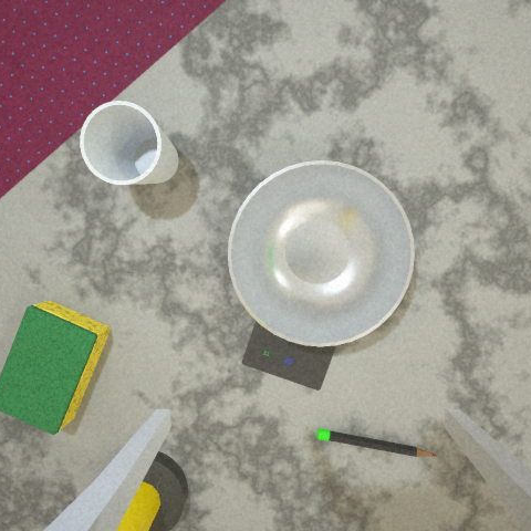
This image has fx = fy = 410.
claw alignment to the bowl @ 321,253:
right by 29 mm, up by 46 mm
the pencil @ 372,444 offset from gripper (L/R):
right by 81 mm
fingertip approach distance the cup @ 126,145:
247 mm
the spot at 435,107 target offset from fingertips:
right by 138 mm, up by 187 mm, forward by 258 mm
